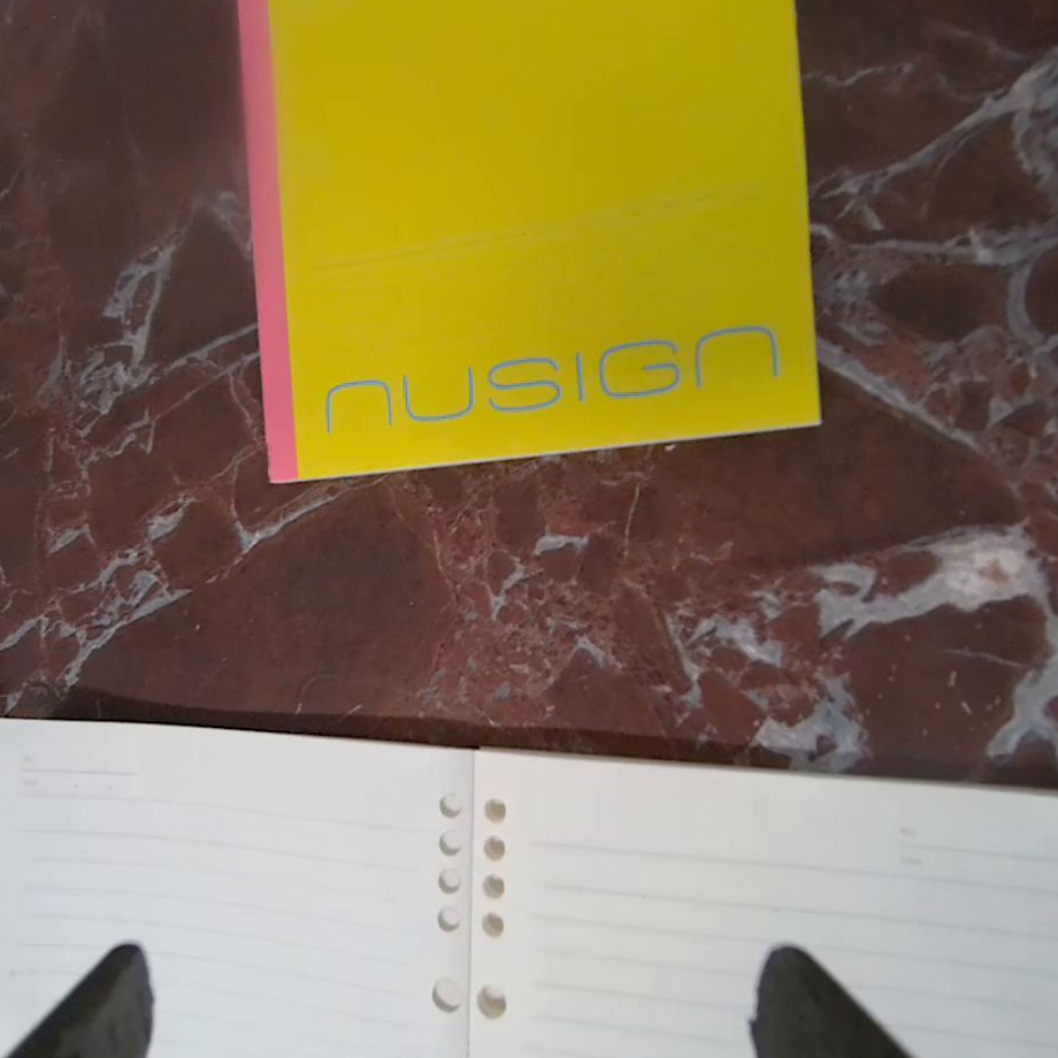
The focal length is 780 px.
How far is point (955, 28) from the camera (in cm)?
19.0
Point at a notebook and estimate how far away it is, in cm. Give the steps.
Pixel: (516, 21)
Edge pixels: (249, 161), (802, 127)
Apparent span = √((802 − 249)² + (161 − 127)²) = 554 px
Physical span ≈ 15.2 cm
Depth = focal length × physical span ÷ apparent span = 780 × 15.2 ÷ 554 = 21.4 cm
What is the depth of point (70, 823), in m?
0.238
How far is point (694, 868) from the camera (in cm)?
20.1
